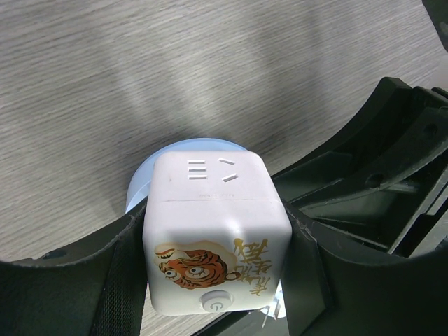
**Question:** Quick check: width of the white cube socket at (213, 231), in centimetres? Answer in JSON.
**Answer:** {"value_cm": 5.4}

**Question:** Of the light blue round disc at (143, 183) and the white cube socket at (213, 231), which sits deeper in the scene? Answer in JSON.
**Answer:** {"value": "light blue round disc"}

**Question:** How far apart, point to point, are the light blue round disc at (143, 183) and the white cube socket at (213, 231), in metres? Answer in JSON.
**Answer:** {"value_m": 0.086}

